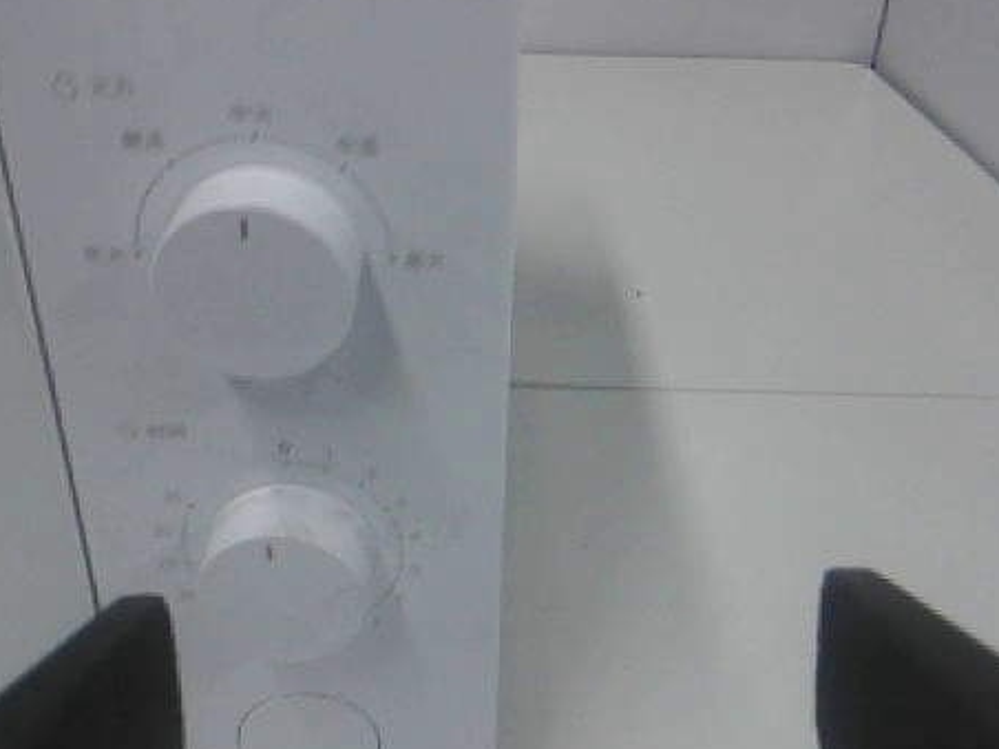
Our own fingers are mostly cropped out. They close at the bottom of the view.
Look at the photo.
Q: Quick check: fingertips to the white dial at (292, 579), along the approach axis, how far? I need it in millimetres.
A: About 105 mm.
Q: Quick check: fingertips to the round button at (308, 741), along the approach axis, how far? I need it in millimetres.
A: About 133 mm.
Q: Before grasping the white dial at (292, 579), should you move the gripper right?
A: Nope.
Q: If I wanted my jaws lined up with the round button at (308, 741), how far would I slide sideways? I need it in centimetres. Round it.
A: Probably 5 cm left.
